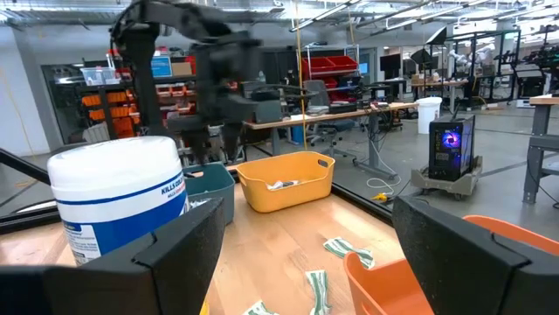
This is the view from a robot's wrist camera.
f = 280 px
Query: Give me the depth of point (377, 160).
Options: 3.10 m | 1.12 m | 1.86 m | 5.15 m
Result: 3.10 m
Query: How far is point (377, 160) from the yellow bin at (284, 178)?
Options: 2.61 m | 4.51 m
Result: 2.61 m
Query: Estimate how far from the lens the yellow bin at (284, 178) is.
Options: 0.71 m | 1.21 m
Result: 0.71 m
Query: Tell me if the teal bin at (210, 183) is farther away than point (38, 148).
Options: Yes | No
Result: No
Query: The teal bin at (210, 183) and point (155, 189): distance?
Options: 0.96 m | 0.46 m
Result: 0.46 m
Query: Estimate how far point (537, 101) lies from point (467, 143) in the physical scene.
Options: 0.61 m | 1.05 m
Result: 0.61 m
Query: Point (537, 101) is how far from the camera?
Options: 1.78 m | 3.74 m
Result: 1.78 m
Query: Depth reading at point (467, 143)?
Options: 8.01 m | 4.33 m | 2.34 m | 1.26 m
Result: 2.34 m
